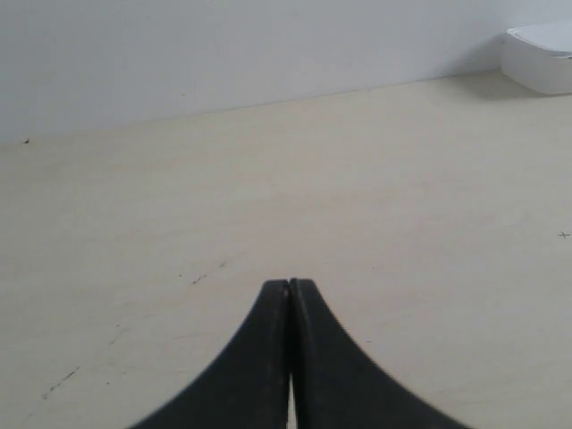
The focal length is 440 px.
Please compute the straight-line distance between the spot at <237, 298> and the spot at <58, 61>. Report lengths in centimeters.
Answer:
44.2
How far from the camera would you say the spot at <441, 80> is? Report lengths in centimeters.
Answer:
69.3
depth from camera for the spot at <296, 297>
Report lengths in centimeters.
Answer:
10.2
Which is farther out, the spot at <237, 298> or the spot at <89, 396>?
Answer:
spot at <237, 298>
